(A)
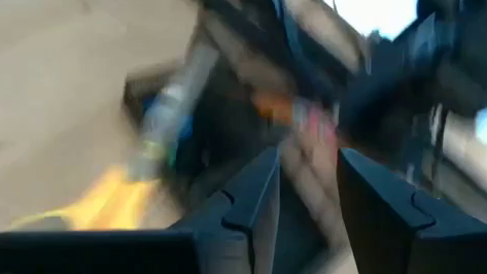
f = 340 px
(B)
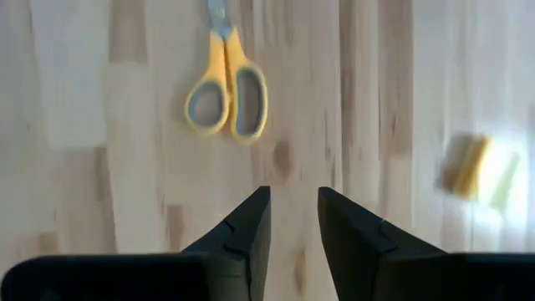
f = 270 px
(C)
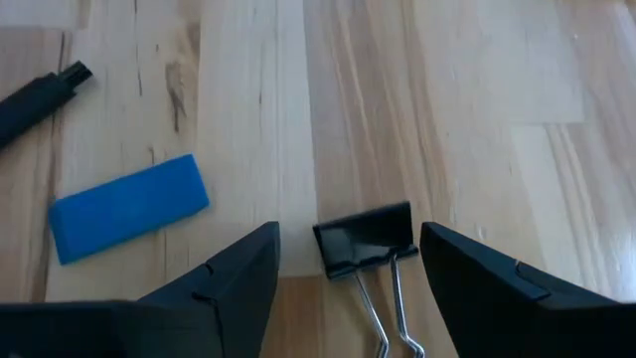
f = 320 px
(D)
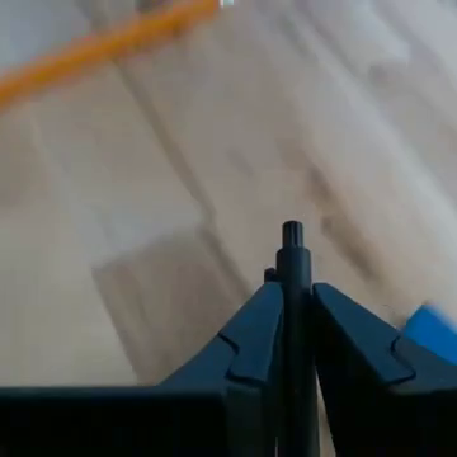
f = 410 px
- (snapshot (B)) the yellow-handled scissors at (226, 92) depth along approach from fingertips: 15.5 cm
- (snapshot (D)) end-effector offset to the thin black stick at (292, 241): 0.2 cm to the left, 1.2 cm up, 1.2 cm forward
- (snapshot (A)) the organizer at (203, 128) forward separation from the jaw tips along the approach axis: 16.1 cm
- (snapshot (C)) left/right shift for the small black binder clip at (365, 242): 0.4 cm to the right
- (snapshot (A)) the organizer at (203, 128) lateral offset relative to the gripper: 7.7 cm to the left
